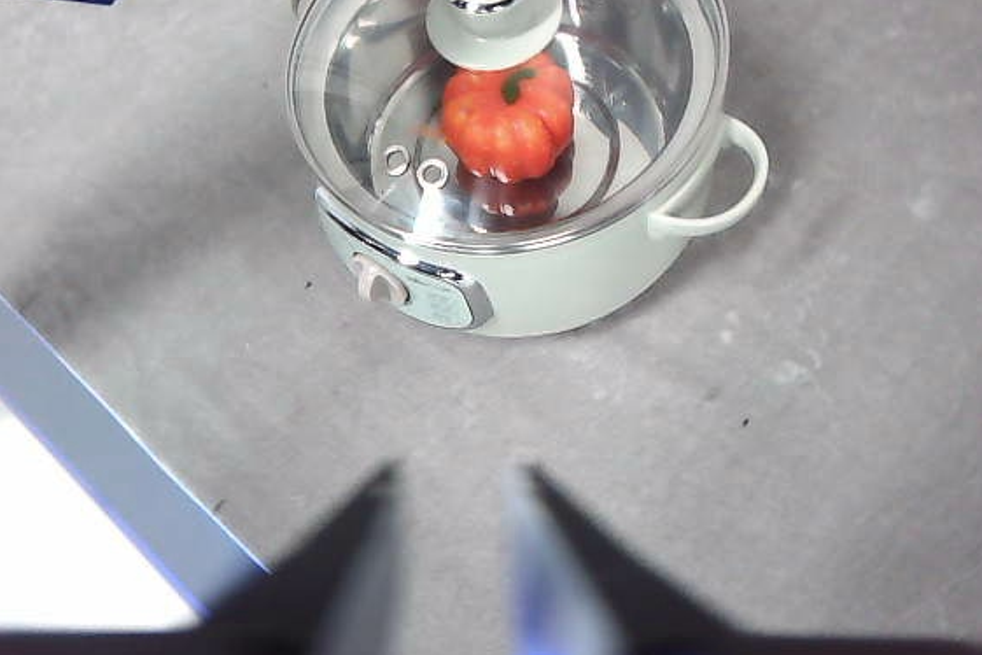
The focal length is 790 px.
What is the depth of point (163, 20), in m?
0.67
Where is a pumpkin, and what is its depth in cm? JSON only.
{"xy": [506, 119], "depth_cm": 45.6}
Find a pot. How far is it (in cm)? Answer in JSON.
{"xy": [585, 288], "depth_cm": 43.7}
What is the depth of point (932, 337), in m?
0.48
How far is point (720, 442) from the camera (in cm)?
47.3
